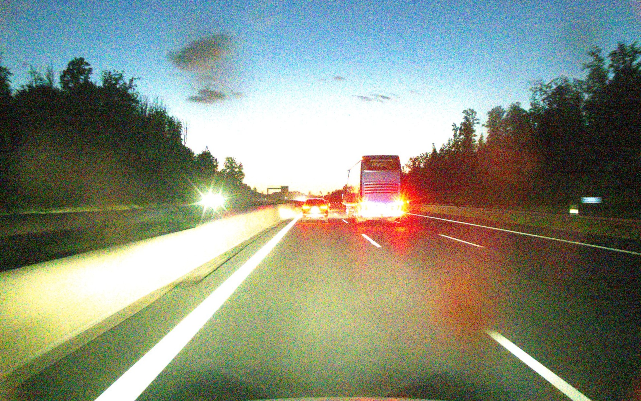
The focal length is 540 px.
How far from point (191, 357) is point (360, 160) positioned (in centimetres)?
2852

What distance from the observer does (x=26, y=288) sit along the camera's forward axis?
5.35 meters

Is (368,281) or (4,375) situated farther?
(368,281)

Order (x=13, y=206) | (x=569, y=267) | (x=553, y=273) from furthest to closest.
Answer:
1. (x=13, y=206)
2. (x=569, y=267)
3. (x=553, y=273)

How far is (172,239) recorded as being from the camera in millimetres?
10894

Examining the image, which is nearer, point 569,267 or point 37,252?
point 37,252

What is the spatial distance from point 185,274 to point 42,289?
549 cm

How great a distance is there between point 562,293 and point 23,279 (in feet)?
25.9

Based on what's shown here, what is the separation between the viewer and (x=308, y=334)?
6.20m

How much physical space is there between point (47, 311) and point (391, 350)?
3.61 meters

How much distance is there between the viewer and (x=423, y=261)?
13.6 metres

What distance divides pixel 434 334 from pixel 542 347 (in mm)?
1163

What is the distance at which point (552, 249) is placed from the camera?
16702 millimetres

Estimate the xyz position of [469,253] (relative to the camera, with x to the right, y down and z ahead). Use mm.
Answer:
(4137, 1547, 15489)

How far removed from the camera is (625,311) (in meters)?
7.67

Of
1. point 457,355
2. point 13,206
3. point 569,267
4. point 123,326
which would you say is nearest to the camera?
point 457,355

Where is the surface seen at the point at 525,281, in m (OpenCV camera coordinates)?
(3.81, 1.54, 10.28)

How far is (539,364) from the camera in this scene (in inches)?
201

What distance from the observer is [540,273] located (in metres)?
11.4

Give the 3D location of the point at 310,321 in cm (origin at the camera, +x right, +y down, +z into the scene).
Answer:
(-19, 150, 684)

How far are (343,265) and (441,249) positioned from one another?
512cm

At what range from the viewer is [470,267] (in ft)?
40.9

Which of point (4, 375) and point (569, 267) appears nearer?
point (4, 375)
